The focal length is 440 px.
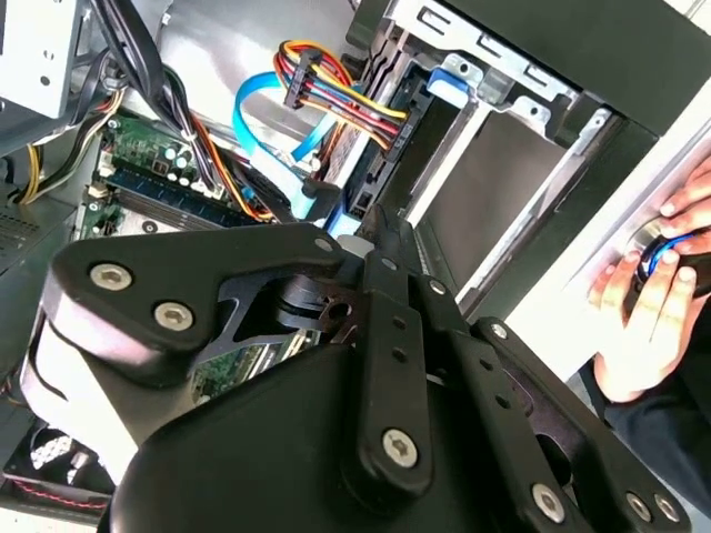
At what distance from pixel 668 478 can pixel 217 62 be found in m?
0.762

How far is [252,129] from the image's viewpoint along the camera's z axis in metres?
0.338

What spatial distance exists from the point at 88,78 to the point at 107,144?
0.090m

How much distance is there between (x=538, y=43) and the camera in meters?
0.156

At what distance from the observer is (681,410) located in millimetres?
578

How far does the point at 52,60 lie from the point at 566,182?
0.209 metres

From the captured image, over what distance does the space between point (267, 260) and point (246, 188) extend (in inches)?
8.67

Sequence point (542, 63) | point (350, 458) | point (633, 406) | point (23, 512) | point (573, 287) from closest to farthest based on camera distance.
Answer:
point (350, 458)
point (542, 63)
point (23, 512)
point (573, 287)
point (633, 406)

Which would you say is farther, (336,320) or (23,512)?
(23,512)

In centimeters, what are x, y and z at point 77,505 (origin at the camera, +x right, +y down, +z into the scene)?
(-19.6, 17.2, 30.8)

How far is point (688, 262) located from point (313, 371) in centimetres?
41.3

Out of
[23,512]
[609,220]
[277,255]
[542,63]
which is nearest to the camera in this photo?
[277,255]

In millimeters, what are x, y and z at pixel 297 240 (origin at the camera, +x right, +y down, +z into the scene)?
(-14, -6, 111)

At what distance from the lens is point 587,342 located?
18.67 inches

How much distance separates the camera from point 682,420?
1.891 feet

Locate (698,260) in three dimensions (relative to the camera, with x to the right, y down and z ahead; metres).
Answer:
(0.290, -0.003, 0.367)

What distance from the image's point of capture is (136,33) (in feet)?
0.627

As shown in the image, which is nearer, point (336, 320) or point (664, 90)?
point (336, 320)

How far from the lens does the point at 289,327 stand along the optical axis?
0.366 feet

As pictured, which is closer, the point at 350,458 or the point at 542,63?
the point at 350,458

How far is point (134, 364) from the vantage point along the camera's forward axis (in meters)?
0.066

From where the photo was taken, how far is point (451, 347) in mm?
99

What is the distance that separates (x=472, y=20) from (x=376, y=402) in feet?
0.468
